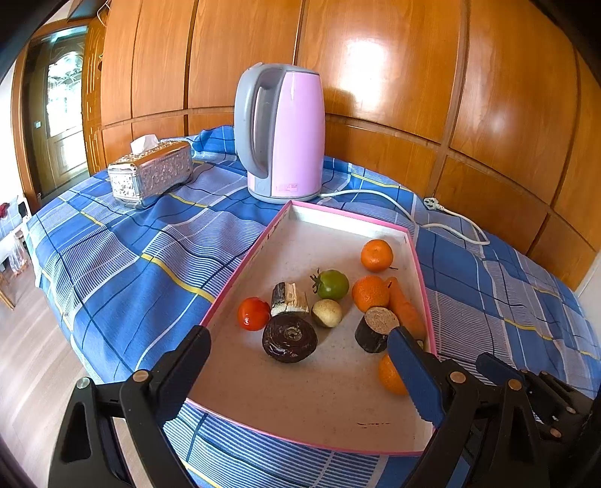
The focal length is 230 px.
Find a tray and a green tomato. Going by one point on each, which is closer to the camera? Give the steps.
Tray: at (328, 400), depth ≈ 15.1 cm
Green tomato: at (330, 283), depth ≈ 21.6 cm
Compare the depths: 15.1 < 21.6
Closer to the camera: tray
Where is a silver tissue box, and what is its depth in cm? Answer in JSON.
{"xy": [141, 176], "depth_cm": 33.1}
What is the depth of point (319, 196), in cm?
43.4
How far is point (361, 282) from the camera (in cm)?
21.3
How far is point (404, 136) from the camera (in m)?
0.439
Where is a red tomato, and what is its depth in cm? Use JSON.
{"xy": [253, 311], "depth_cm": 18.6}
